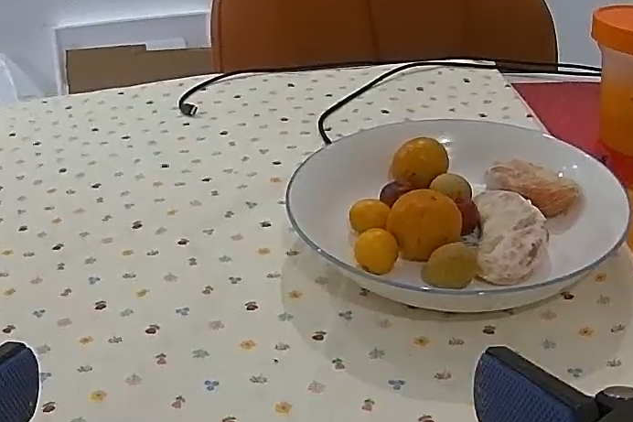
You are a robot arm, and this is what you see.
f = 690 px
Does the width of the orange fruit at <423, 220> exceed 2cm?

Yes

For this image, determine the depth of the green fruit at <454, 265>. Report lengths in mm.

351mm

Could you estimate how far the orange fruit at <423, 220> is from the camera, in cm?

37.4cm

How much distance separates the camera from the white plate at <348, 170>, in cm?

45.4cm

